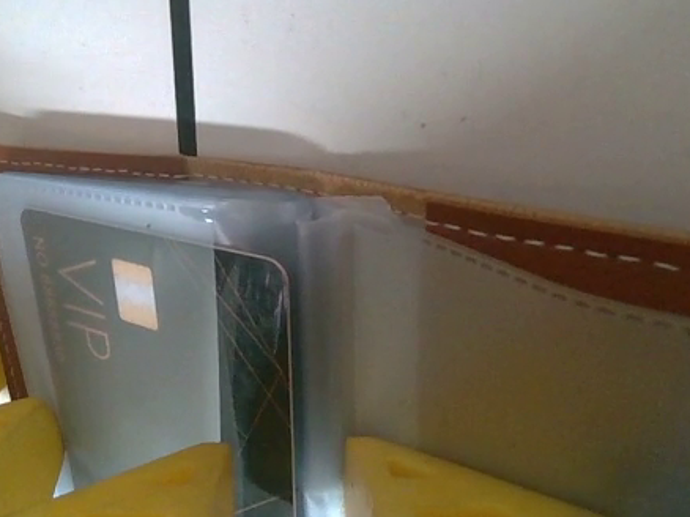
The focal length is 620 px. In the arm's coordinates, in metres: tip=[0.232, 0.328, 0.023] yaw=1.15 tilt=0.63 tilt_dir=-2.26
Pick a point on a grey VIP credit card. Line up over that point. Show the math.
Grey VIP credit card: pixel (111, 347)
Going straight down, the gripper lands at: (291, 470)
Error right in the picture ≈ -0.038 m
Error up in the picture ≈ 0.011 m
Picture right, in the arm's axes = (cos(yaw), sin(yaw)) = (cos(1.15), sin(1.15)) = (0.408, 0.913)
Picture up, in the arm's axes = (-sin(yaw), cos(yaw)) = (-0.913, 0.408)
Move = error right * picture right + error up * picture up = -0.038 * (0.408, 0.913) + 0.011 * (-0.913, 0.408) = (-0.026, -0.030) m
New position = tip + move = (0.232, 0.328) + (-0.026, -0.030) = (0.206, 0.298) m
Length of the move = sqrt((-0.026)^2 + (-0.030)^2) = 0.040 m
Lined up before moving (within 0.02 m)? 0.040 >= 0.02, so no
